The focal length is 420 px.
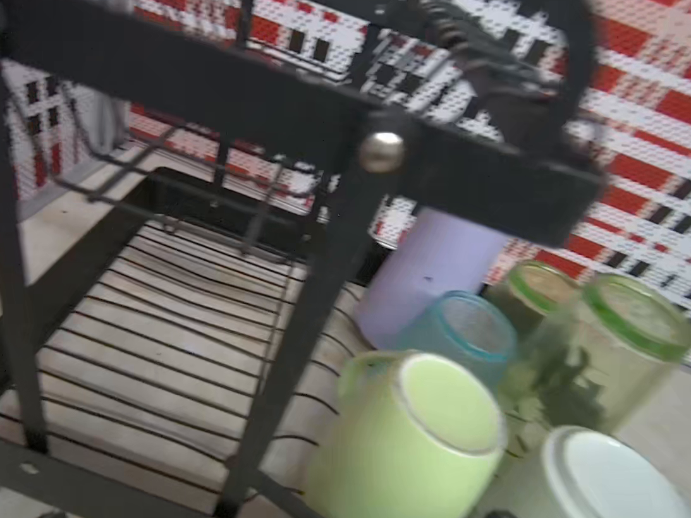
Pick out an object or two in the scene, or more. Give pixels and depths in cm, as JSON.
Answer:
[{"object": "pale green mug", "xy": [400, 451], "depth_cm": 20.6}]

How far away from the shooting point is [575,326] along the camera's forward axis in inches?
11.09

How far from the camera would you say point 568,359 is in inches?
11.21

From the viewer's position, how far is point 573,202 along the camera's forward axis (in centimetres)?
10.7

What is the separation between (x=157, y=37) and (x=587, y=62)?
0.09 meters

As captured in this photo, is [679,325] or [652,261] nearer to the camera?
[679,325]

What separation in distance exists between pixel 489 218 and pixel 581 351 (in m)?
0.21

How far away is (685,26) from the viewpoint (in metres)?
0.49

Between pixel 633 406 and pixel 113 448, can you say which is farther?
pixel 633 406

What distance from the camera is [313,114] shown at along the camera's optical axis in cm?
9.8

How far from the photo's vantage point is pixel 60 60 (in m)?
0.09

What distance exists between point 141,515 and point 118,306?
18.6 cm

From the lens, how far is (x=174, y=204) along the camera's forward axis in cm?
41.4

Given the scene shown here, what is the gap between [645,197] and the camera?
0.58 metres

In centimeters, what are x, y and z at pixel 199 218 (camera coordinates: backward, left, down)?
(-42.2, 15.2, -3.8)

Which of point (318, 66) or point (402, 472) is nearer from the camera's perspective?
point (402, 472)

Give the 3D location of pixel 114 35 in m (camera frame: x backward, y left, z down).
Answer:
(-0.091, 0.052, -0.047)

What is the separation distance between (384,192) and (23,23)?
0.297 ft
